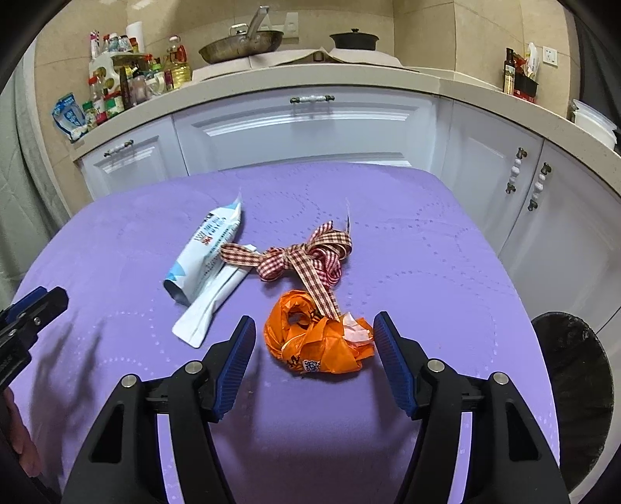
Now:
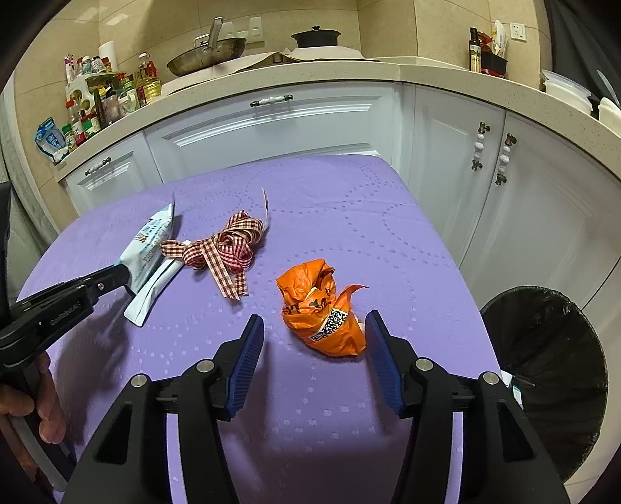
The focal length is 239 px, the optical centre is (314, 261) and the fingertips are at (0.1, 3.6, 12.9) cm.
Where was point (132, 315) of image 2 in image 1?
[185, 332]
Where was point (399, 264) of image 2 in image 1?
[479, 292]
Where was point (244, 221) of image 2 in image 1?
[337, 234]
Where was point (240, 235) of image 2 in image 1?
[333, 250]
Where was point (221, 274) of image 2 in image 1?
[318, 291]
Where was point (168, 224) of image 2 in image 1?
[236, 227]
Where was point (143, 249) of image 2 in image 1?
[207, 253]
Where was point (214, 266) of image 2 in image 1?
[310, 282]
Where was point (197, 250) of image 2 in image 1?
[276, 261]
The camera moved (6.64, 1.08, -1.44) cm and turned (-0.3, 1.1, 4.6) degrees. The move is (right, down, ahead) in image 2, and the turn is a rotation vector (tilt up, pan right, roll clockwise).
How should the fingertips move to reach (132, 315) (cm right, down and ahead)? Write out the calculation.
Match in image 1: (185, 332)
Lens distortion: too large to triangulate
Depth by eye ≈ 15.4 cm
Right of the camera ≈ -15.2 cm
Down from the camera ≈ 4.5 cm
Offset = (right, down, depth) - fingertips = (-15.2, 4.5, 15.4) - (0.1, 3.6, 12.9) = (-15.3, 0.9, 2.5) cm
Would closing now pinch that exact spot? no
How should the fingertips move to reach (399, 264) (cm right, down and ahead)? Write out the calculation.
Match in image 1: (479, 292)
Lens distortion: too large to triangulate
Depth by eye ≈ 17.6 cm
Right of the camera ≈ 6.6 cm
Down from the camera ≈ 0.2 cm
Offset = (right, down, depth) - fingertips = (6.6, 0.2, 17.6) - (0.1, 3.6, 12.9) = (6.5, -3.4, 4.7) cm
Would closing now pinch that exact spot? no
